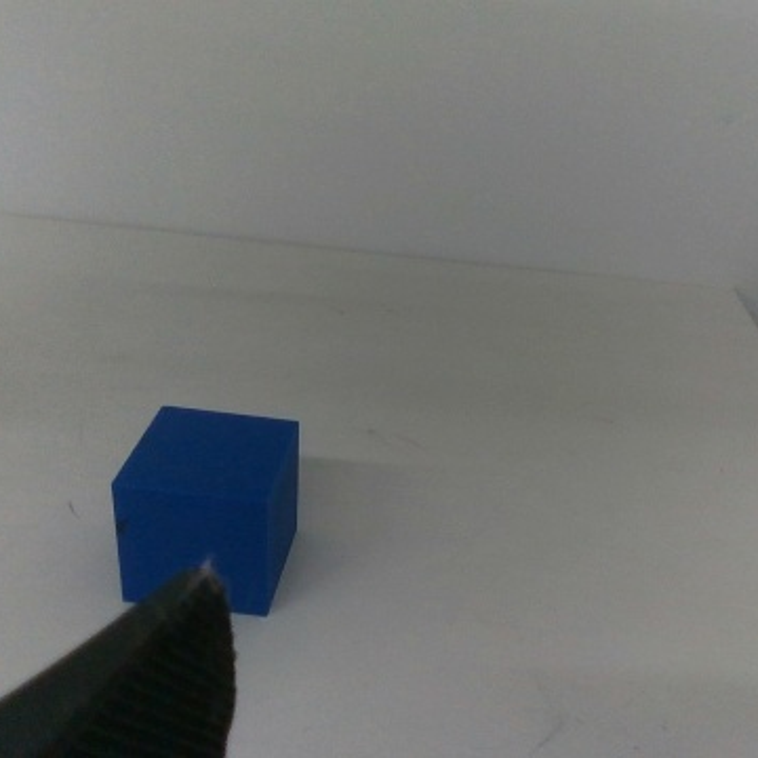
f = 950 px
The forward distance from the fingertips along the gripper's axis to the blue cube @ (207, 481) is 18.7 cm.
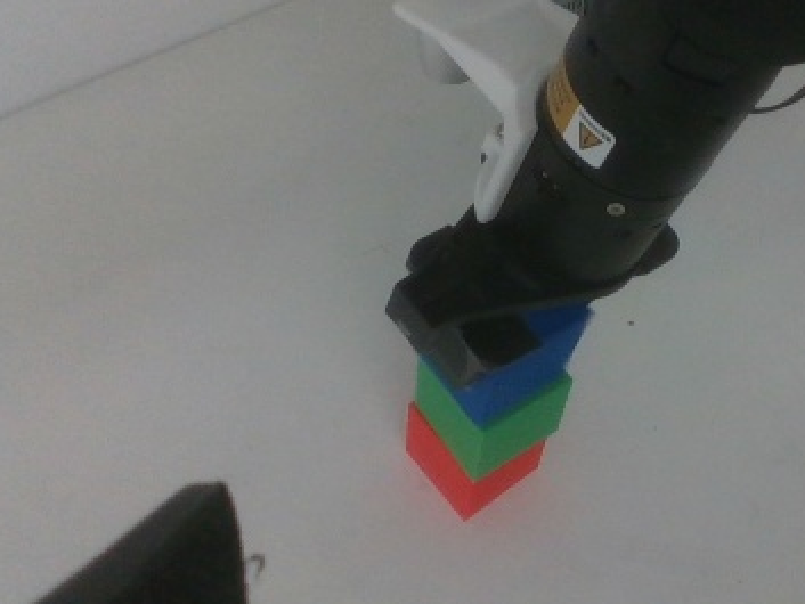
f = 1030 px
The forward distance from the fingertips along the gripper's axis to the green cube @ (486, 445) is 29.0 cm.
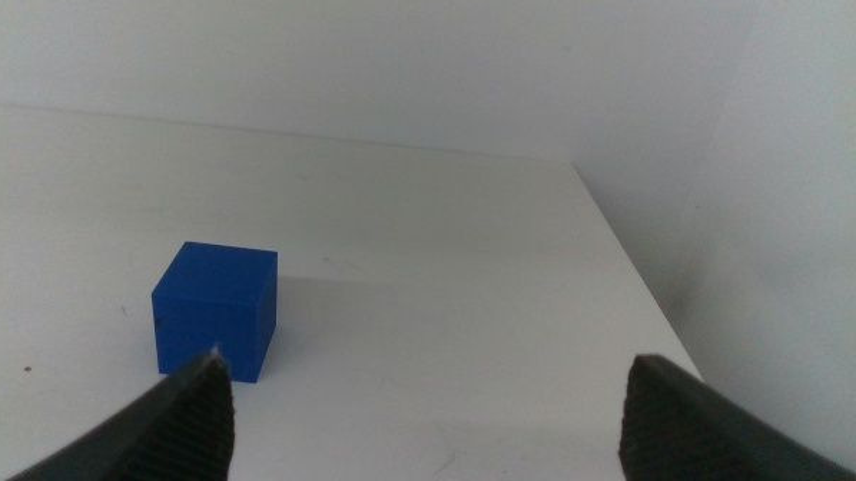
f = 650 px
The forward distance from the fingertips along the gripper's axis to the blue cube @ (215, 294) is 18.6 cm.
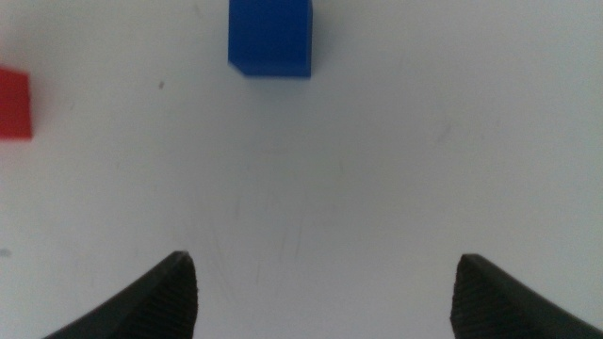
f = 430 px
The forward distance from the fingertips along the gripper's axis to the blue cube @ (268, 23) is 16.5 cm.
